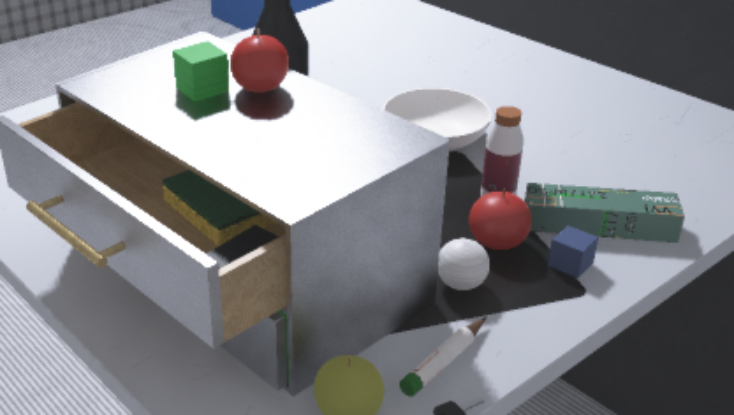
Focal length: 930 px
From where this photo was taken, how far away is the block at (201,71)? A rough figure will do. 96 centimeters.
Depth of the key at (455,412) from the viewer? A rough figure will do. 89 centimeters.
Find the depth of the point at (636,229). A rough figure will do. 113 centimeters.
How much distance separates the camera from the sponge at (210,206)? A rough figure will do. 93 centimeters.
